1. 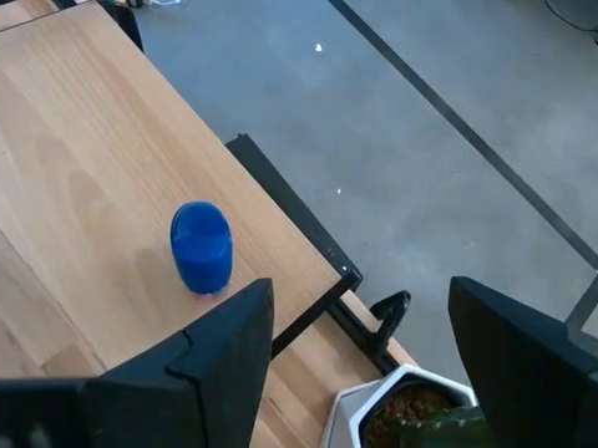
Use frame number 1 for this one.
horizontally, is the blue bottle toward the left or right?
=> left
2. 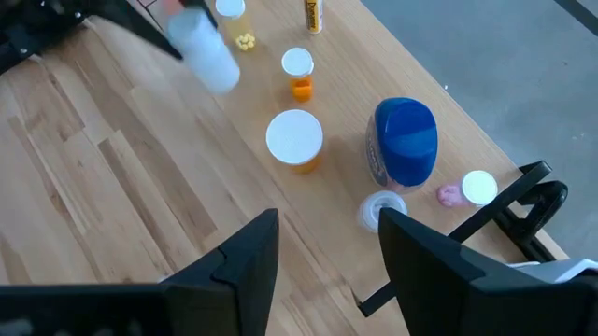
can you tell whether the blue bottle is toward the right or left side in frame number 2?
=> right
